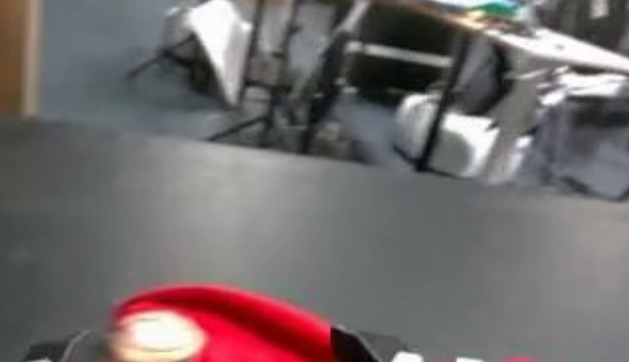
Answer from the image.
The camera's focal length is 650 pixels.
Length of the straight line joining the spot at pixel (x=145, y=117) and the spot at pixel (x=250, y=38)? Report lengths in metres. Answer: 0.769
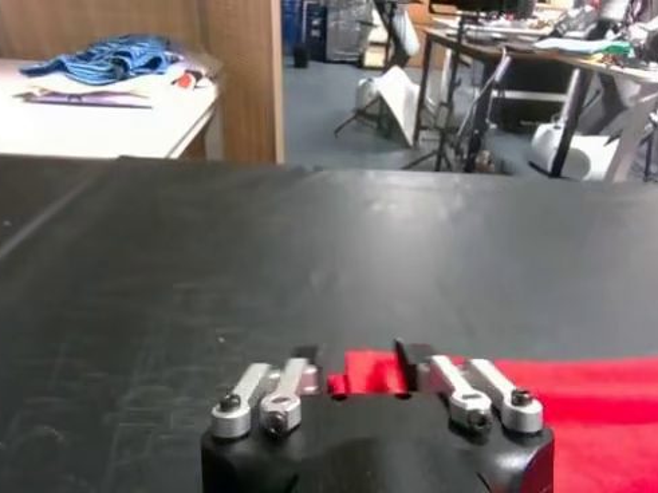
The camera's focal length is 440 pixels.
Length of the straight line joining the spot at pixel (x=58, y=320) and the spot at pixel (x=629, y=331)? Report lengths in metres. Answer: 0.381
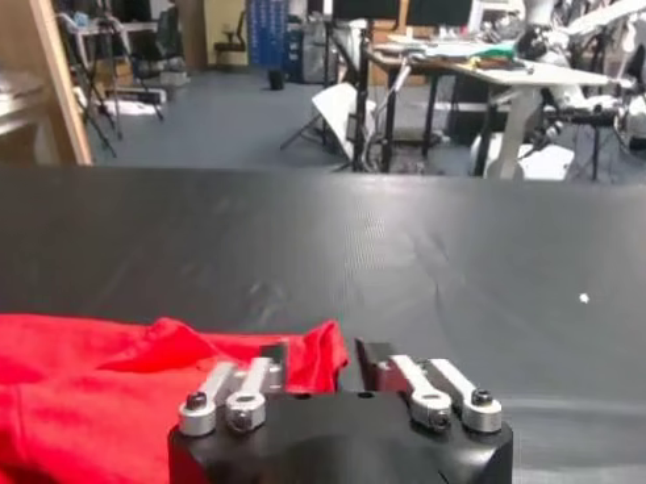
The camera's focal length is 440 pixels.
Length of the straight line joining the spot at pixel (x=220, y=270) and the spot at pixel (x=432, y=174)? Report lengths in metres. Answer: 2.710
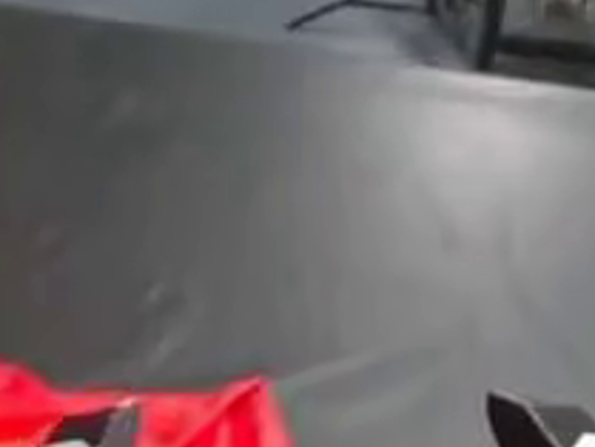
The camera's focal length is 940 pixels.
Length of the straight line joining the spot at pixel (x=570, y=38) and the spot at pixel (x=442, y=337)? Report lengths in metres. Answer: 2.351
